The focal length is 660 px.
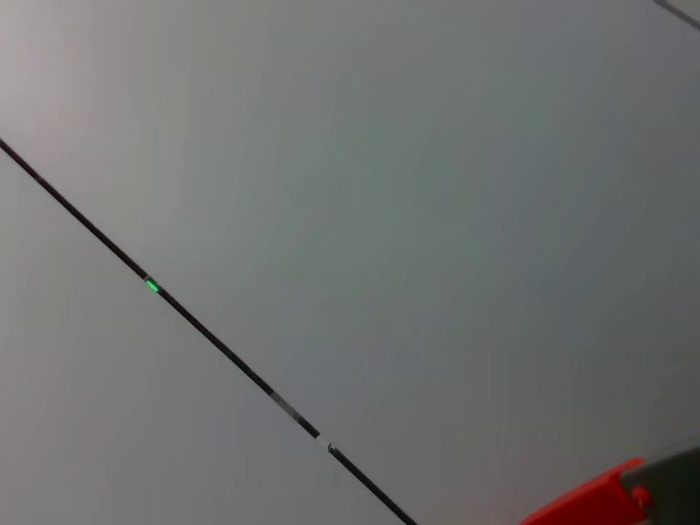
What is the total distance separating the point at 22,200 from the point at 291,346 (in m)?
0.226

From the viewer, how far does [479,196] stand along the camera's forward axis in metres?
0.440

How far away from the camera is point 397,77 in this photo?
0.466 m

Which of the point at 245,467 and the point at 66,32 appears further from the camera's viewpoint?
the point at 66,32

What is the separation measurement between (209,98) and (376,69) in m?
0.121

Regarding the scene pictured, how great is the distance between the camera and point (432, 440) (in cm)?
40.1

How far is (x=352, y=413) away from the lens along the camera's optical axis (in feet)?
1.351

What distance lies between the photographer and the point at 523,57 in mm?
471

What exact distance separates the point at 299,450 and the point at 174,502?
0.083 m

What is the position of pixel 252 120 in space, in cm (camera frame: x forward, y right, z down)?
(47.0, -6.4, -10.3)

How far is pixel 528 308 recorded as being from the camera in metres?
0.417

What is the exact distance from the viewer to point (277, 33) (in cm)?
48.1

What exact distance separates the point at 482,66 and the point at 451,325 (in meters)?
0.187

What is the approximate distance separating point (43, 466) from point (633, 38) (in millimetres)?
493

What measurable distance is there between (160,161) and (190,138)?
27 millimetres

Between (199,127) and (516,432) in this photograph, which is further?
(199,127)

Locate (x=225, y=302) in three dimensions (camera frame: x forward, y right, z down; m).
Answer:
(0.438, -0.077, 0.024)

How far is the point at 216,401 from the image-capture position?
0.428 m

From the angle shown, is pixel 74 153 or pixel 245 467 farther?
pixel 74 153

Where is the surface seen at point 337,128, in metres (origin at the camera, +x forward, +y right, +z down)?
(0.459, -0.004, -0.095)

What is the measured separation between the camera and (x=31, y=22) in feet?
1.688
